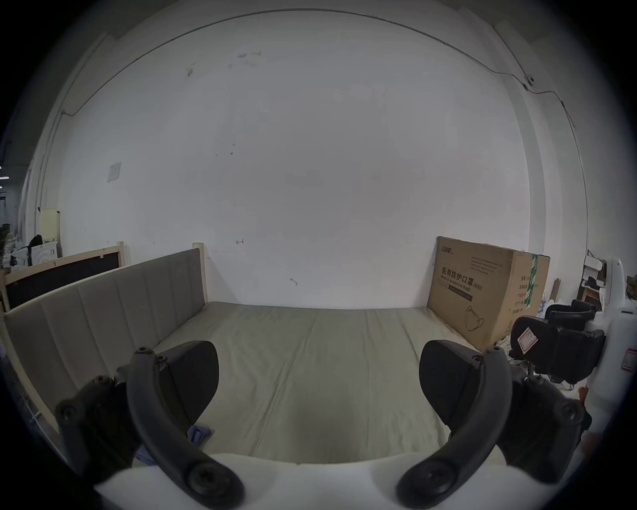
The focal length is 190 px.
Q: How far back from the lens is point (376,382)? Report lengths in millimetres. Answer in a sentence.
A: The camera sees point (376,382) at a depth of 534 millimetres.
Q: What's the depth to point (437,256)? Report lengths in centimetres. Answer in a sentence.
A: From the viewpoint of this photo, point (437,256) is 110.5 centimetres away.
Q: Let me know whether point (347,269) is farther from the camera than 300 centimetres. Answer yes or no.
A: no
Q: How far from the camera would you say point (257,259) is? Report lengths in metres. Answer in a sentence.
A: From where the picture was taken, point (257,259) is about 1.084 metres away.
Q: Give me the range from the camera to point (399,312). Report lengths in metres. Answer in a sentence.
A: The range from the camera to point (399,312) is 1.093 metres.
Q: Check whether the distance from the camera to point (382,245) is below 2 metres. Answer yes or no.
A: yes
